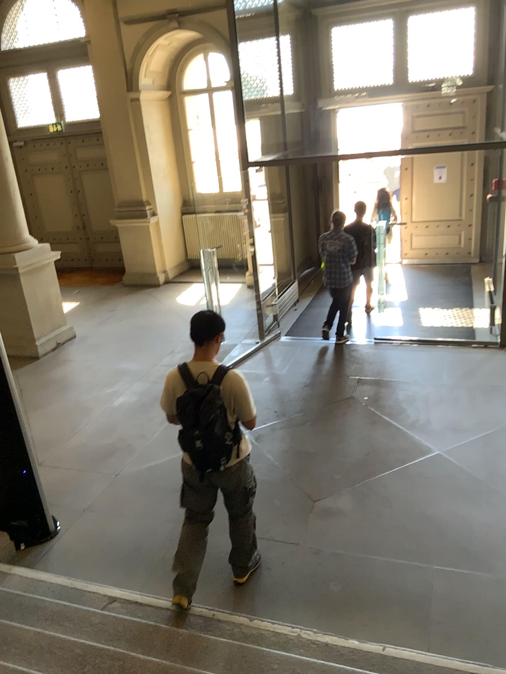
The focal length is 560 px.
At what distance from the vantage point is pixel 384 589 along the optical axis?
346 centimetres

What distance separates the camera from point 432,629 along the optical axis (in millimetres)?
3137

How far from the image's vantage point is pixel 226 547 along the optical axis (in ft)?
13.0

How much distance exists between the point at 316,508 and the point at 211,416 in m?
1.70

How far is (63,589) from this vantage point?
134 inches

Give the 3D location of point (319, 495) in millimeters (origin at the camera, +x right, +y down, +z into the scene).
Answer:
(524, 1294, 4379)

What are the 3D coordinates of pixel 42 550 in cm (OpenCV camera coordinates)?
(-150, 158, 400)

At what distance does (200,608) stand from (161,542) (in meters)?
0.90

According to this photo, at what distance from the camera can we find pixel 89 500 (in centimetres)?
455

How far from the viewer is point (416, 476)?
176 inches

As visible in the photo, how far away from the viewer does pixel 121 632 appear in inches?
116

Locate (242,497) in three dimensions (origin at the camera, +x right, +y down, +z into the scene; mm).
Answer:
(-58, 1039, 3463)

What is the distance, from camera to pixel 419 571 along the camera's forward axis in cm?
357

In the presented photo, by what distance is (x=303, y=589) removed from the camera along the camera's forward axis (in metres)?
3.51
